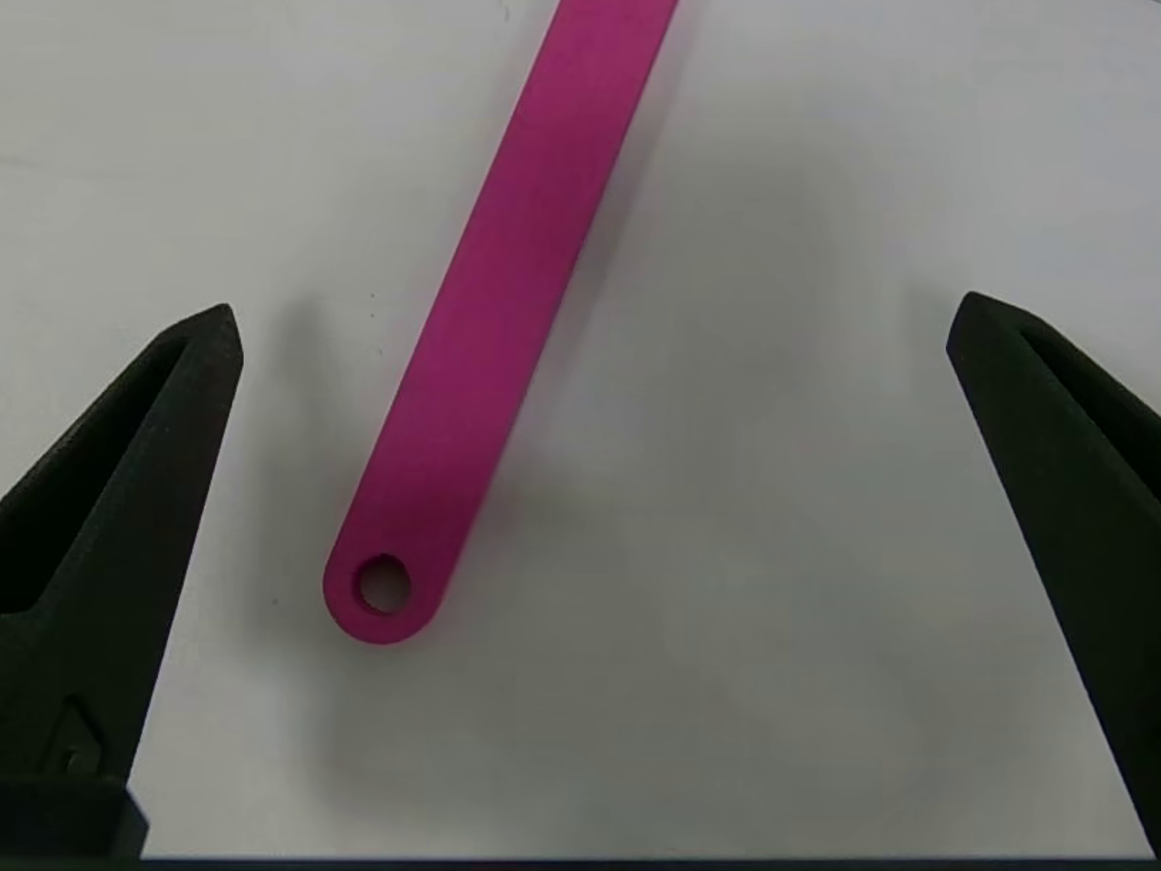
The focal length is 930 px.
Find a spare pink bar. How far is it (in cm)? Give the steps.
Location: (506, 272)
Endpoints: (455, 253), (563, 297)
Size in pixels = √((563 − 455)² + (297 − 253)²) = 117 px
Actual size ≈ 1.9 cm
Depth = focal length × actual size ÷ size in pixels = 930 × 1.9 ÷ 117 = 15.1 cm
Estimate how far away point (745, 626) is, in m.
0.144
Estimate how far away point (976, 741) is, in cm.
14.0
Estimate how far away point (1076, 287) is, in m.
0.153
